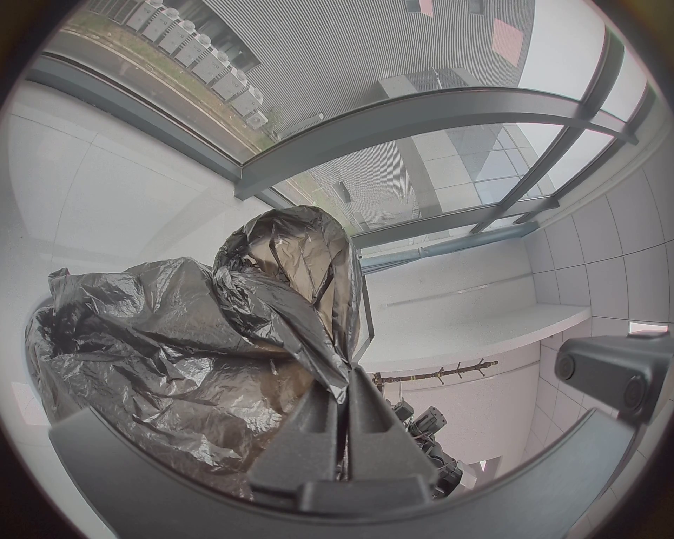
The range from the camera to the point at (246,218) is 849 millimeters.
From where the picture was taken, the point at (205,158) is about 577 millimeters away.
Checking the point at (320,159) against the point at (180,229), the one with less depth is the point at (180,229).
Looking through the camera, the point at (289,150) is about 692 millimeters away.
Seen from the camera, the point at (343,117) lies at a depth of 611 millimeters.
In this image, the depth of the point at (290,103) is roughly 535 millimeters.
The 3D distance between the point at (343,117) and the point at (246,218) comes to 646 millimeters.
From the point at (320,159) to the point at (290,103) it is 258 millimeters.
